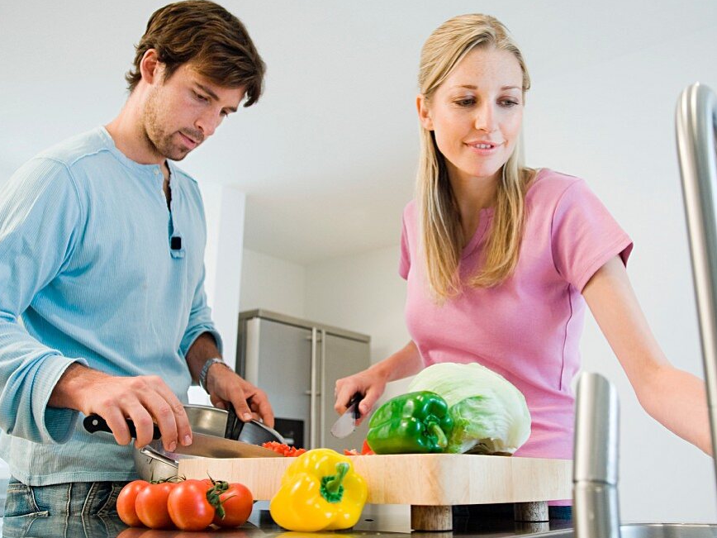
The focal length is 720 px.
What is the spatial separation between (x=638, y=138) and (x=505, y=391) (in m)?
2.35

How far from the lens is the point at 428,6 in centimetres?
290

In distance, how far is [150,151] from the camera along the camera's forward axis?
1439 millimetres

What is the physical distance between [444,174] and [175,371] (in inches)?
25.2

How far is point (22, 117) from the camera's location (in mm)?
3856

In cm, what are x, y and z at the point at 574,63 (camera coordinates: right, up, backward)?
(98, 94, -326)

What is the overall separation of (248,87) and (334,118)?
88.7 inches

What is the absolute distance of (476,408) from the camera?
97 centimetres

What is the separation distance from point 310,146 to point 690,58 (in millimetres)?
2043

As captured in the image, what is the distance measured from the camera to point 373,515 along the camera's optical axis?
1.07m

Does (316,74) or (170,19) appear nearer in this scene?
(170,19)

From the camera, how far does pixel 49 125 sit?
3.95 metres

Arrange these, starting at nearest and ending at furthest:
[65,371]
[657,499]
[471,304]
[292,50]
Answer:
1. [65,371]
2. [471,304]
3. [657,499]
4. [292,50]

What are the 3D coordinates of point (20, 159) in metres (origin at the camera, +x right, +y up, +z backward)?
(-1.97, 0.64, -4.34)

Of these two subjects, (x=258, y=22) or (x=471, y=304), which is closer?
(x=471, y=304)

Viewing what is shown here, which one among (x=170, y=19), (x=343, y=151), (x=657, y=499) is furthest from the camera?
(x=343, y=151)

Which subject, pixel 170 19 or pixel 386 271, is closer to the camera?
pixel 170 19

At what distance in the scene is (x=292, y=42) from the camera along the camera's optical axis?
318 cm

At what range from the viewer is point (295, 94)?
142 inches

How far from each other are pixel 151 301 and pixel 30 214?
259 mm

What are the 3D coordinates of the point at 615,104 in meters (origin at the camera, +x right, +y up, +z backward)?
(1.13, 0.72, -3.13)

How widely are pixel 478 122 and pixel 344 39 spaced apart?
6.78ft

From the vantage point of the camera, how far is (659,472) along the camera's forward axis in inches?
106
